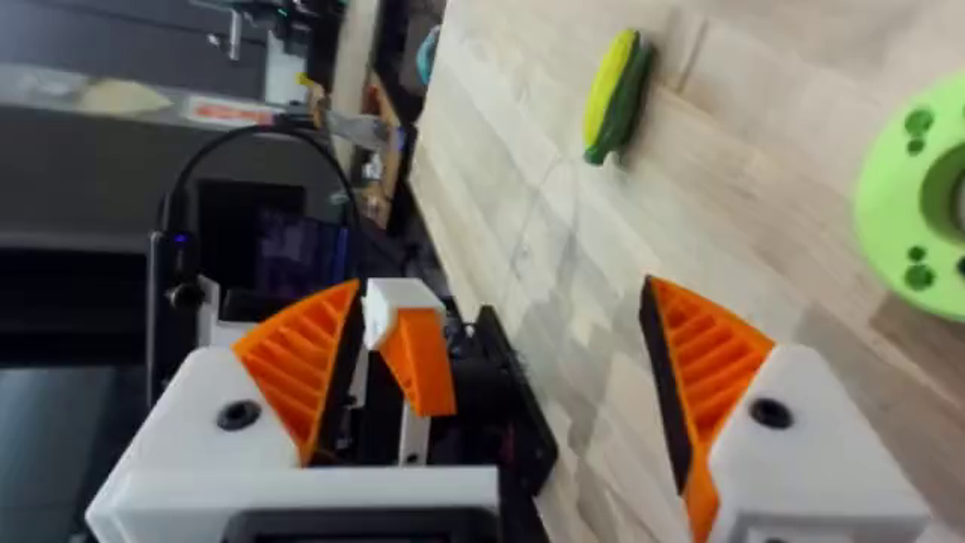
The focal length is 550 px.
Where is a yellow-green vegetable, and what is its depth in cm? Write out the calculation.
Location: (615, 91)
Endpoints: (591, 90), (642, 106)
Size in the image = √((642 - 591)² + (106 - 90)²) = 53 px
True size ≈ 3.8 cm
Distance = focal length × true size / size in the image = 550 × 3.8 / 53 = 39.4 cm
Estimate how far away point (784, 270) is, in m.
0.280
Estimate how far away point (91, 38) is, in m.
3.625
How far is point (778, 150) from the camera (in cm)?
28.6
